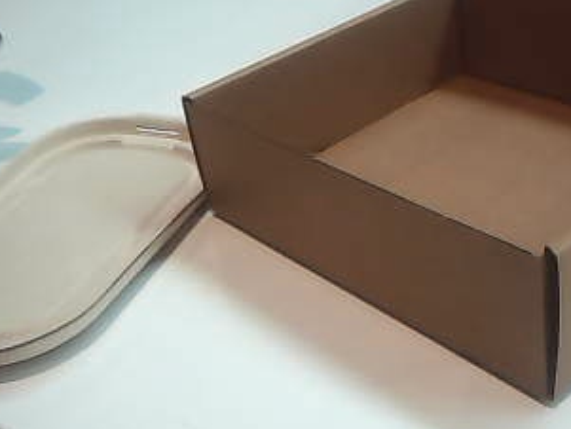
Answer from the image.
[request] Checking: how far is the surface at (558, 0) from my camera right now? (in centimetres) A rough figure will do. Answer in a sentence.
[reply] Its depth is about 42 centimeters.
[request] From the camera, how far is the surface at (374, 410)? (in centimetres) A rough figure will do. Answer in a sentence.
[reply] Its depth is about 30 centimeters.
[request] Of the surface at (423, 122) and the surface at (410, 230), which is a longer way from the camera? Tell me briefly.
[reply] The surface at (423, 122).
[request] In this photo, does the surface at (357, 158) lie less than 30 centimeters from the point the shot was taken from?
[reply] no
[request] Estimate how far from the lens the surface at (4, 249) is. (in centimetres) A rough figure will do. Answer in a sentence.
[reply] Its depth is about 43 centimeters.
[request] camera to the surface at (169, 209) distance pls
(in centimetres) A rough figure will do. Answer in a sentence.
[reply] The depth is 42 centimeters.
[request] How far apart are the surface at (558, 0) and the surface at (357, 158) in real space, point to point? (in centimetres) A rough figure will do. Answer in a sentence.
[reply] The distance is about 13 centimeters.
